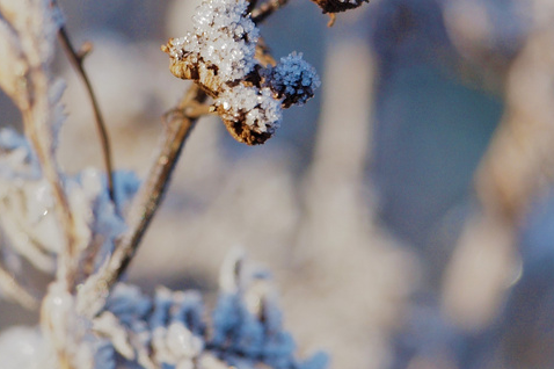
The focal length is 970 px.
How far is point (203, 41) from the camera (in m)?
0.073
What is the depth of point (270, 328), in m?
0.095
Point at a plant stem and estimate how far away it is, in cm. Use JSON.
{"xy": [155, 182], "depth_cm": 8.7}
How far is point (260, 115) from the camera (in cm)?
7.0
